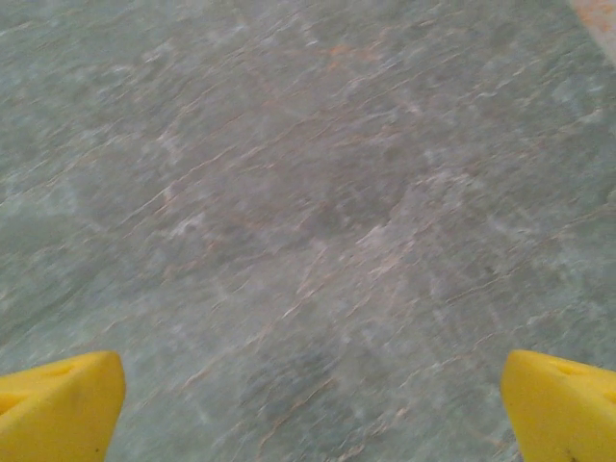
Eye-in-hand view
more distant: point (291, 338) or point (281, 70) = Point (281, 70).
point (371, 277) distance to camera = 0.25 meters.
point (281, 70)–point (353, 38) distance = 0.07 meters.
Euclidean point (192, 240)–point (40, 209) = 0.11 meters.
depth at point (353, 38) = 0.31 meters.
